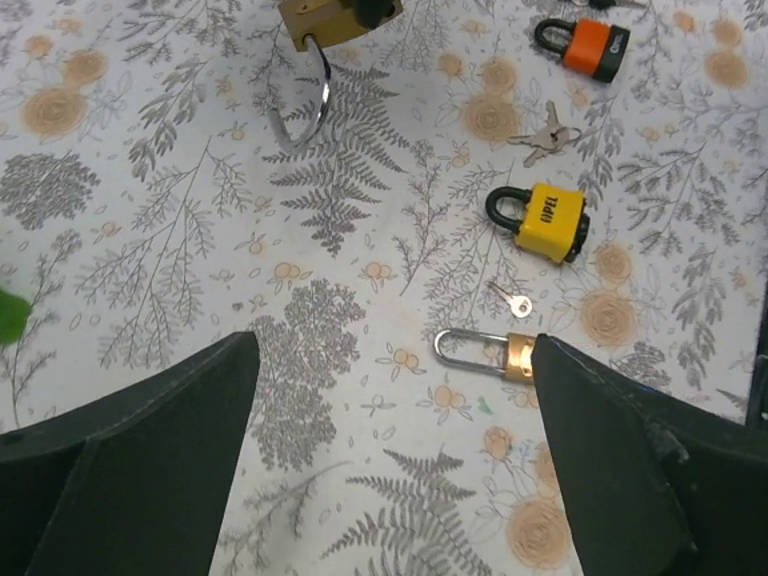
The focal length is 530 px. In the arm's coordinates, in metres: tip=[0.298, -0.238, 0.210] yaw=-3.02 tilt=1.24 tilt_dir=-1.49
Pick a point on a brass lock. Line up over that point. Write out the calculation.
Brass lock: at (318, 11)
Going straight down, the gripper lands at: (363, 418)
Gap right in the image ≈ -0.038 m
Gap up in the image ≈ 0.218 m
Image right, in the arm's axes = (cos(yaw), sin(yaw)) = (cos(-3.02), sin(-3.02)) = (-0.993, -0.121)
Image up, in the arm's axes = (-sin(yaw), cos(yaw)) = (0.121, -0.993)
Move = gap right × image right + gap up × image up = -0.038 × (-0.993, -0.121) + 0.218 × (0.121, -0.993) = (0.064, -0.212) m
New position = tip + move = (0.298, -0.238) + (0.064, -0.212) = (0.362, -0.450) m
Length of the move = √(0.064² + (-0.212)²) = 0.221 m
Lined up already (within 0.02 m)? 0.221 ≥ 0.02, so no
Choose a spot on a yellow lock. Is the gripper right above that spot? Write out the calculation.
Yellow lock: at (551, 231)
Going straight down, the gripper lands at: (363, 418)
Gap right in the image ≈ 0.118 m
Gap up in the image ≈ 0.119 m
Image right, in the arm's axes = (cos(yaw), sin(yaw)) = (cos(-3.02), sin(-3.02)) = (-0.993, -0.121)
Image up, in the arm's axes = (-sin(yaw), cos(yaw)) = (0.121, -0.993)
Move = gap right × image right + gap up × image up = 0.118 × (-0.993, -0.121) + 0.119 × (0.121, -0.993) = (-0.103, -0.132) m
New position = tip + move = (0.298, -0.238) + (-0.103, -0.132) = (0.195, -0.370) m
Length of the move = √((-0.103)² + (-0.132)²) = 0.167 m
Lined up (within 0.02 m)? 0.167 ≥ 0.02, so no
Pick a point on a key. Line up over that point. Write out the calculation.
Key: at (522, 306)
Going straight down, the gripper lands at: (363, 418)
Gap right in the image ≈ 0.104 m
Gap up in the image ≈ 0.076 m
Image right, in the arm's axes = (cos(yaw), sin(yaw)) = (cos(-3.02), sin(-3.02)) = (-0.993, -0.121)
Image up, in the arm's axes = (-sin(yaw), cos(yaw)) = (0.121, -0.993)
Move = gap right × image right + gap up × image up = 0.104 × (-0.993, -0.121) + 0.076 × (0.121, -0.993) = (-0.094, -0.088) m
New position = tip + move = (0.298, -0.238) + (-0.094, -0.088) = (0.204, -0.326) m
Length of the move = √((-0.094)² + (-0.088)²) = 0.129 m
Lined up already (within 0.02 m)? 0.129 ≥ 0.02, so no
